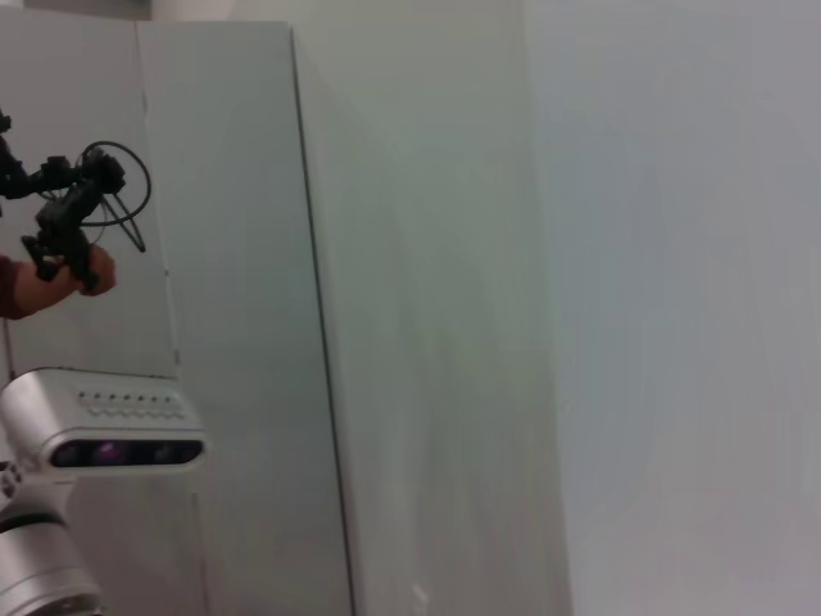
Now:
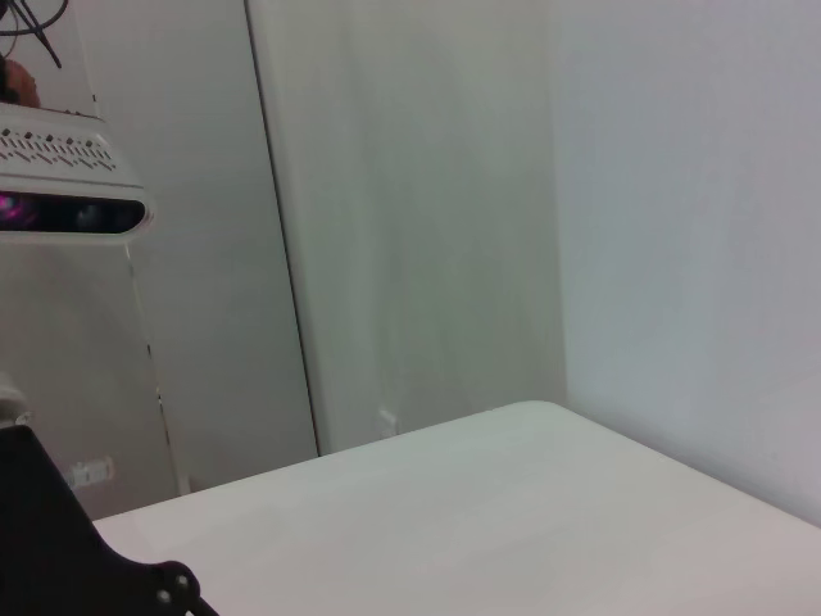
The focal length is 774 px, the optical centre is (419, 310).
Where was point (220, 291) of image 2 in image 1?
[267, 456]
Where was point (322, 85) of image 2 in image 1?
[370, 275]
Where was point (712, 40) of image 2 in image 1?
[671, 334]
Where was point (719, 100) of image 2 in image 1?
[680, 383]
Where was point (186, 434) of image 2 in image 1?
[225, 598]
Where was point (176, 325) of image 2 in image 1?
[224, 487]
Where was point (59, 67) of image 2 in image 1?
[142, 251]
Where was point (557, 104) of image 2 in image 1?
[555, 354]
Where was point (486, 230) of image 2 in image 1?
[512, 426]
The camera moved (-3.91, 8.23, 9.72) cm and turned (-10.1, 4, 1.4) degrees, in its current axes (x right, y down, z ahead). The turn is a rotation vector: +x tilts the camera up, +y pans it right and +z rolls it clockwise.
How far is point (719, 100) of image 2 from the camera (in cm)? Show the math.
Match in image 1: (680, 383)
Lens distortion: small
Corrected for the turn = (680, 383) rotated by (10.1, -4, -1.4) degrees = (621, 240)
Disparity in y = 240 − 100 = 140 px
Pixels from centre = 240 − 310 = -70 px
Depth = (focal length × move down − pixels from centre × move ahead) / disparity = (774 × 8.23 − (-70) × 9.72) / 140 = (6370.02 − (-680.4)) / 140 = 7050.42 / 140 = 50.4 cm
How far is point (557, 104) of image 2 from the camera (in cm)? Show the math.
Match in image 1: (555, 354)
Lens distortion: small
Corrected for the turn = (555, 354) rotated by (10.1, -4, -1.4) degrees = (500, 215)
Disparity in y = 215 − 104 = 111 px
Pixels from centre = 215 − 310 = -95 px
Depth = (focal length × move down − pixels from centre × move ahead) / disparity = (774 × 8.23 − (-95) × 9.72) / 111 = (6370.02 − (-923.4)) / 111 = 7293.42 / 111 = 65.7 cm
